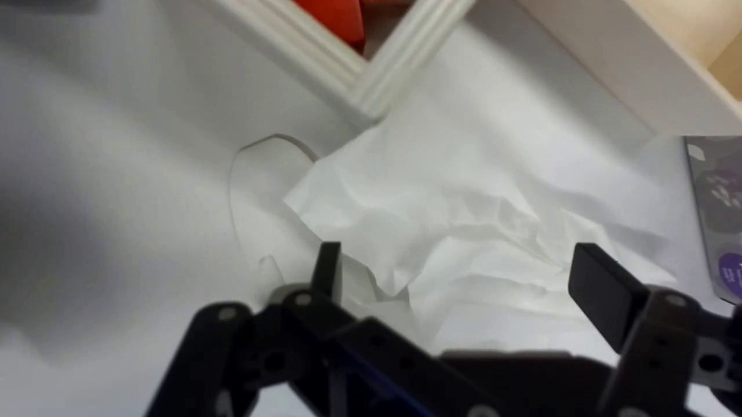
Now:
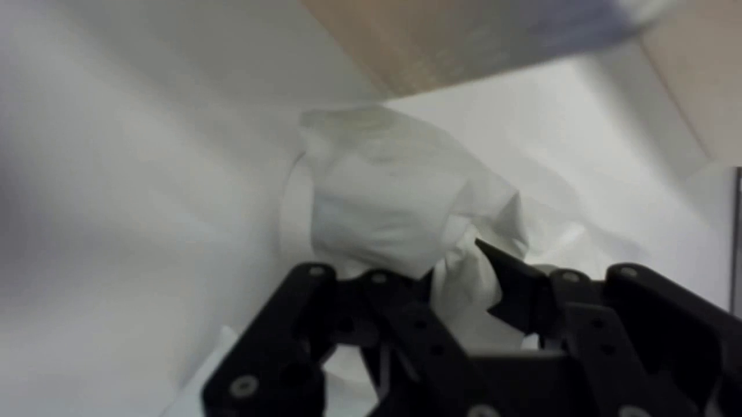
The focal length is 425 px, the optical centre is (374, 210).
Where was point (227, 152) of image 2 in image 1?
[243, 189]
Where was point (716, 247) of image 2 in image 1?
[677, 207]
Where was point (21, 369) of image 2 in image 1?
[123, 367]
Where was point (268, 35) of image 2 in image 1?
[259, 99]
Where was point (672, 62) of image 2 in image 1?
[591, 58]
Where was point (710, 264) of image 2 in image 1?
[675, 223]
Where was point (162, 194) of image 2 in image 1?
[201, 227]
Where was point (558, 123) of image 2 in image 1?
[503, 124]
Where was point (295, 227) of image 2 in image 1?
[302, 239]
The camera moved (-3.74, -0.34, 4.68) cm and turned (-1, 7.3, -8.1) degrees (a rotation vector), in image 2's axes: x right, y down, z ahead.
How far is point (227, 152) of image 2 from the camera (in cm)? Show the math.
In image 1: (243, 189)
Lens distortion: small
Corrected for the turn = (243, 189) rotated by (1, -7.3, 8.1) degrees = (186, 157)
Shift in x = 186 - 227 = -41 px
Pixels from centre = 186 - 374 = -188 px
Depth = (focal length * move right - pixels from centre * move ahead) / shift = (425 * (-3.74) - (-188) * 4.68) / (-41) = (-1589.5 - (-879.84)) / (-41) = -709.66 / (-41) = 17.3 cm
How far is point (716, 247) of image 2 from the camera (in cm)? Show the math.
In image 1: (677, 207)
Lens distortion: small
Corrected for the turn = (677, 207) rotated by (1, -7.3, 8.1) degrees = (600, 236)
Shift in x = 600 - 716 = -116 px
Pixels from centre = 600 - 374 = 226 px
Depth = (focal length * move right - pixels from centre * move ahead) / shift = (425 * (-3.74) - 226 * 4.68) / (-116) = (-1589.5 - 1057.68) / (-116) = -2647.18 / (-116) = 22.8 cm
